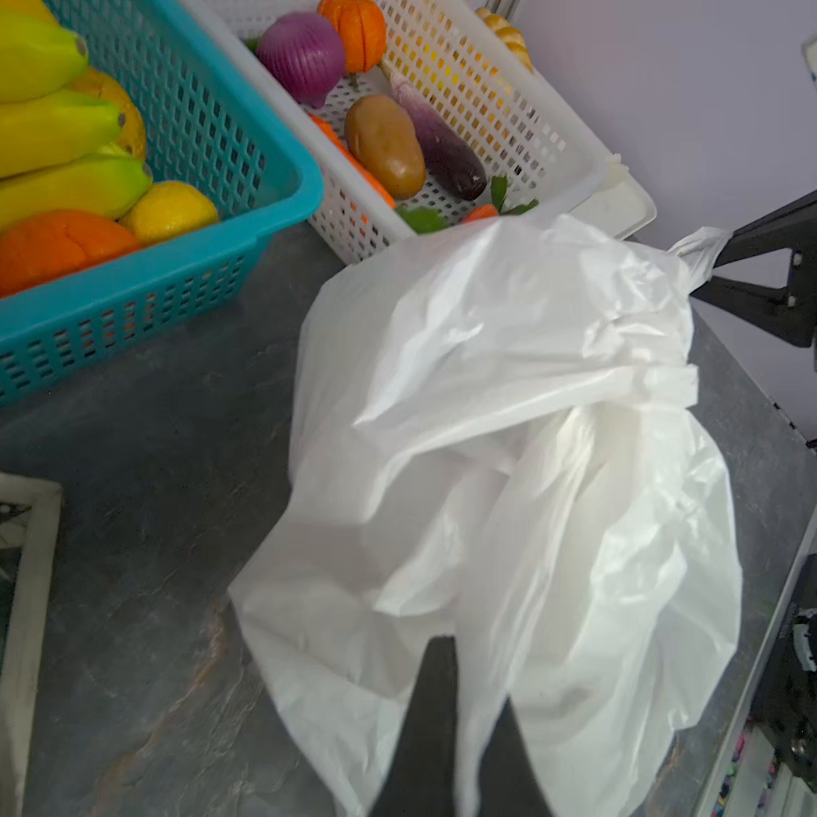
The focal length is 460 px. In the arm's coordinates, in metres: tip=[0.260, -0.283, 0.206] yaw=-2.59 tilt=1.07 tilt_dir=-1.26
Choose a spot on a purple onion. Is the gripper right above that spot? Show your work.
Purple onion: pixel (301, 49)
Where the gripper would land: (304, 692)
Gap right in the image ≈ -0.079 m
Gap up in the image ≈ 0.428 m
Image right, in the arm's axes = (cos(yaw), sin(yaw)) = (cos(-2.59), sin(-2.59)) = (-0.852, -0.524)
Image up, in the arm's axes = (-sin(yaw), cos(yaw)) = (0.524, -0.852)
Move = gap right × image right + gap up × image up = -0.079 × (-0.852, -0.524) + 0.428 × (0.524, -0.852) = (0.292, -0.323) m
Goal = tip + move = (0.260, -0.283) + (0.292, -0.323) = (0.552, -0.606) m
Distance to move = √(0.292² + (-0.323)²) = 0.435 m
Lined up (within 0.02 m)? 0.435 ≥ 0.02, so no
